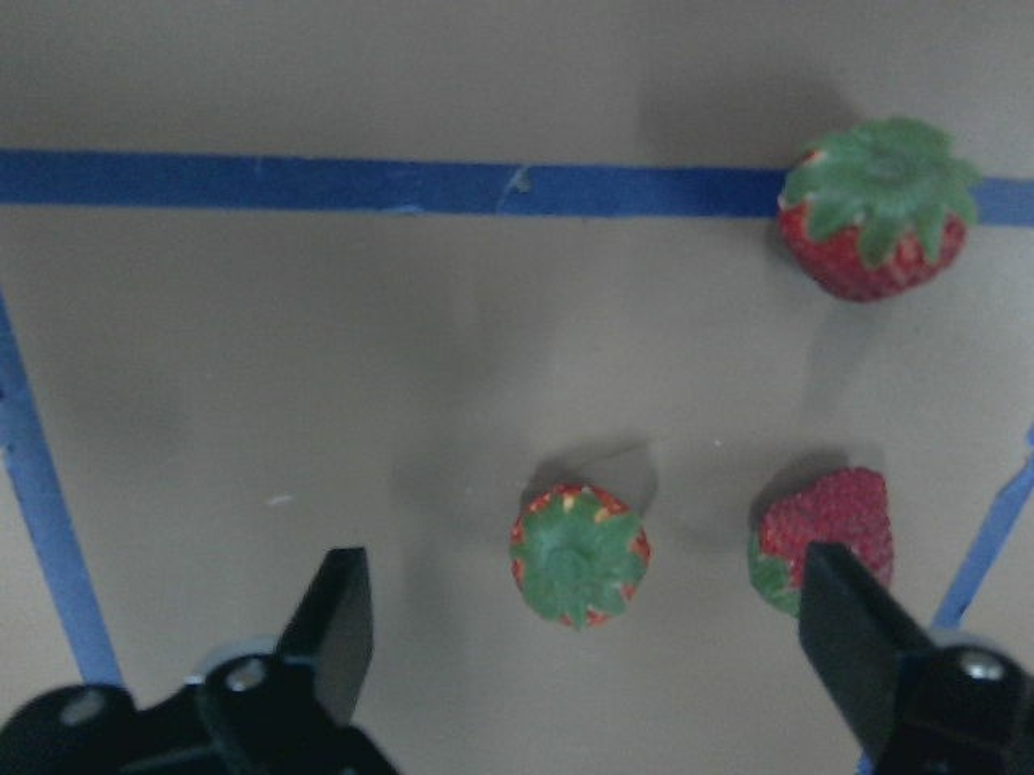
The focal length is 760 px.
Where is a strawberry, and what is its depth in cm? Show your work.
Location: (878, 209)
Edge pixels: (844, 132), (919, 282)
Size in pixels = √((919 − 844)² + (282 − 132)²) = 168 px
True size ≈ 2.9 cm
Distance = focal length × true size ÷ size in pixels = 760 × 2.9 ÷ 168 = 13.1 cm
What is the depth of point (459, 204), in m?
0.141
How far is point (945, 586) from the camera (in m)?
0.218
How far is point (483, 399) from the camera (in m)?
0.164
